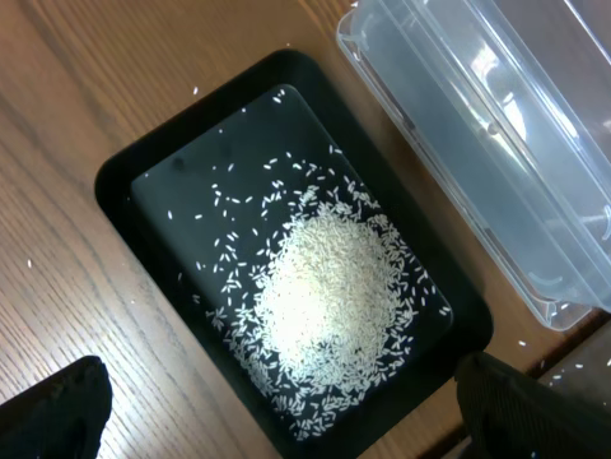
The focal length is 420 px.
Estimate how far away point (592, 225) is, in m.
0.365
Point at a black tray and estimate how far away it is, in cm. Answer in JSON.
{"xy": [208, 139], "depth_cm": 32.8}
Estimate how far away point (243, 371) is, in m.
0.320
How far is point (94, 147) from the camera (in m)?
0.317
